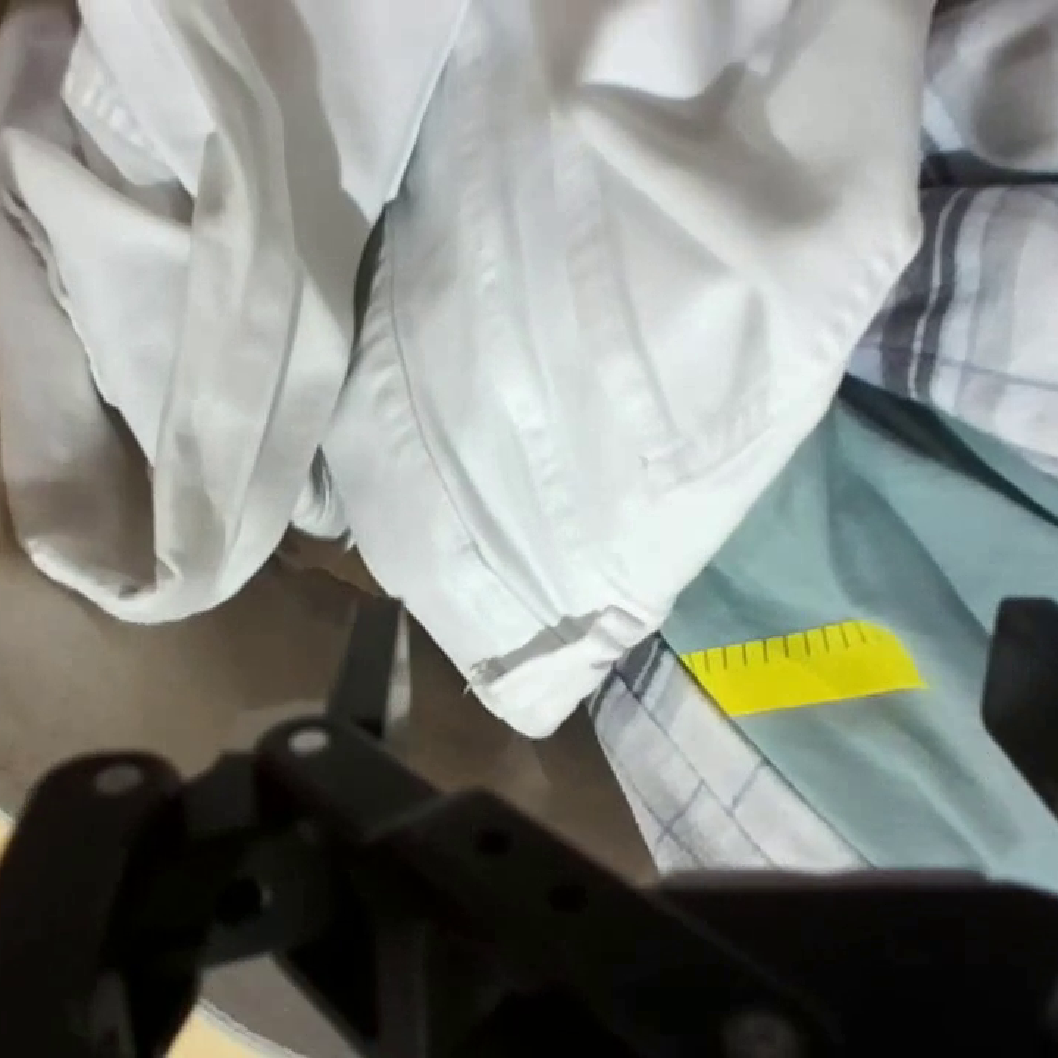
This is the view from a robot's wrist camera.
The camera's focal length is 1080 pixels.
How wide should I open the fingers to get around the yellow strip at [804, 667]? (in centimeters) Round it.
Around 2 cm across.
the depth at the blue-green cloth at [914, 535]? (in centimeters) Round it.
I'd say 25 cm.
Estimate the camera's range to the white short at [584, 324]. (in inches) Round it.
The depth is 10 in.
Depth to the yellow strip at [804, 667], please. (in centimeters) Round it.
27 cm.
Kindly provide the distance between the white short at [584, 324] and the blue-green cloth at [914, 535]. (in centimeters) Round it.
approx 9 cm
